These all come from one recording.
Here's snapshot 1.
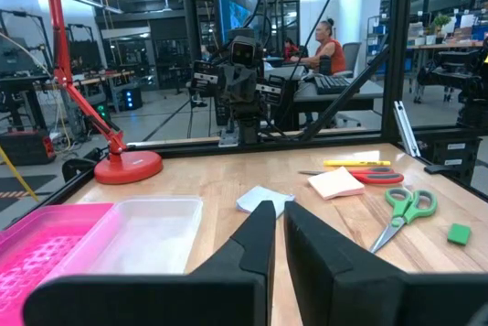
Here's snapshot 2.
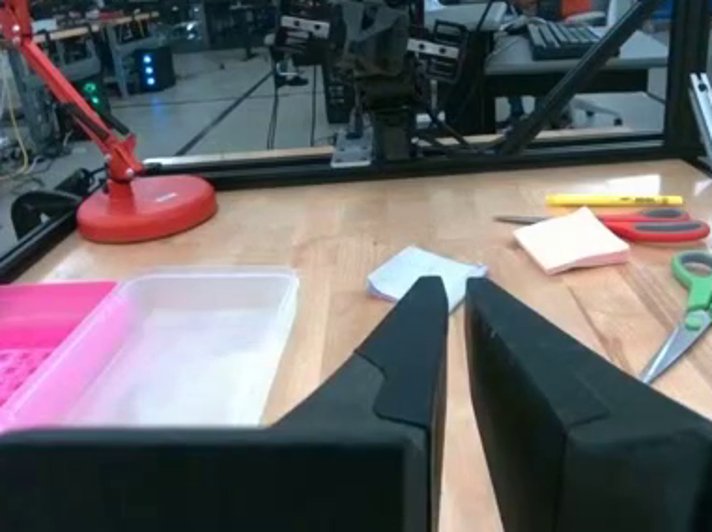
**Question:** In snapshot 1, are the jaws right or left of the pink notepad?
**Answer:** Left

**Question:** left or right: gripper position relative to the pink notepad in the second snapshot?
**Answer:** Left

